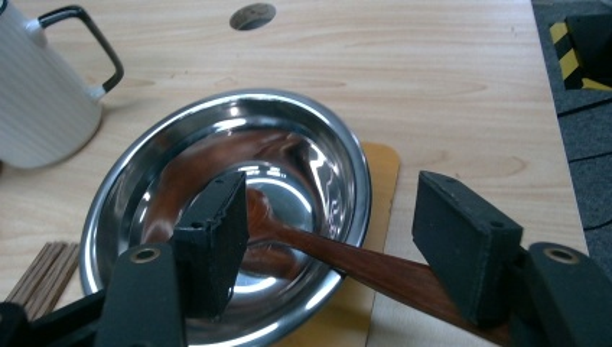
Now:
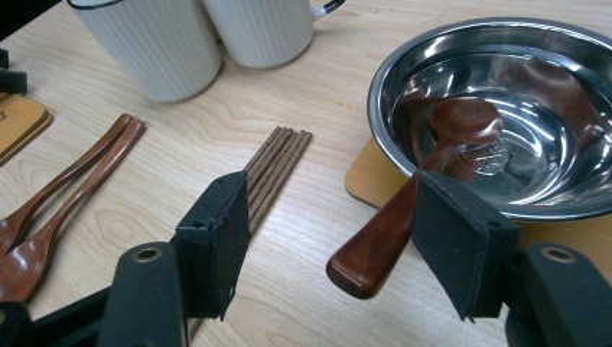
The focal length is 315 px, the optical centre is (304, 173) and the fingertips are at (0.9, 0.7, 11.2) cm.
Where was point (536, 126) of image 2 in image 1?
[288, 185]
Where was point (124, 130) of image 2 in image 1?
out of view
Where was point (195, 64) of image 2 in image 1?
out of view
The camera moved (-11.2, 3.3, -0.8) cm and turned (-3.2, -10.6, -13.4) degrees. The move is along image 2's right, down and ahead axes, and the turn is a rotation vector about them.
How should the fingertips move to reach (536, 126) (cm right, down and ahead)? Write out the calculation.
Match in image 1: (288, 185)
Lens distortion: small
With the camera's turn undone = (288, 185) rotated by (3.2, 10.6, 13.4) degrees = (346, 170)
Shift in x = 346 - 536 = -190 px
Pixels from centre = 346 - 304 = 42 px
Depth = (focal length * move right - pixels from centre * move ahead) / shift = (315 * (-11.2) - 42 * (-0.8)) / (-190) = (-3528 - (-33.6)) / (-190) = -3494.4 / (-190) = 18.4 cm
Right of the camera: about 13.7 cm
Down from the camera: about -2.8 cm
From the fingertips = (right, down, depth) - fingertips = (13.7, -2.8, 18.4) - (0.9, 0.7, 11.2) = (12.8, -3.5, 7.2) cm
Is that point where the fingertips would close? no
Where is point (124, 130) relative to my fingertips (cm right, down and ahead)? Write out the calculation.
Match in image 1: out of view, so can't triangulate
Depth: about 27.2 cm
Right of the camera: about -15.7 cm
Down from the camera: about -3.7 cm
From the fingertips = (right, down, depth) - fingertips = (-15.7, -3.7, 27.2) - (0.9, 0.7, 11.2) = (-16.6, -4.4, 16.0) cm
Is that point where the fingertips would close? no
